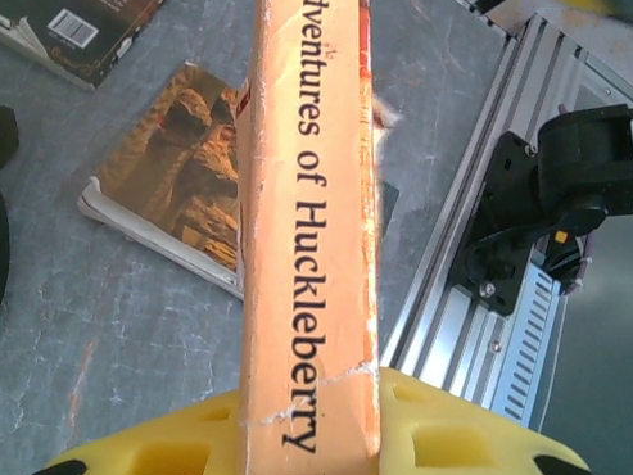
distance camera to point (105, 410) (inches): 12.9
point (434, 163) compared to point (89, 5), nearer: point (89, 5)
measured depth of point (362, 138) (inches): 2.9
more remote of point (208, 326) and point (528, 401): point (528, 401)
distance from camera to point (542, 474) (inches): 2.4
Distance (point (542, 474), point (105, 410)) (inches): 12.7
